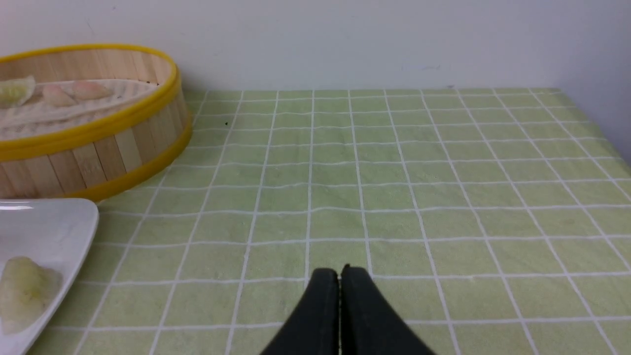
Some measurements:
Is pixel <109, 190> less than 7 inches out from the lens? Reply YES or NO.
NO

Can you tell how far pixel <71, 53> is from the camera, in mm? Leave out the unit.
525

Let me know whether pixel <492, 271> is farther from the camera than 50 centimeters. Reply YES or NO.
NO

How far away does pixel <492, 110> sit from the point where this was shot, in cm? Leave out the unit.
55.3

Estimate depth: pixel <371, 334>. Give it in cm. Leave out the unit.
8.2

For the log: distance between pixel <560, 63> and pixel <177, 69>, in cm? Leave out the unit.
48.4

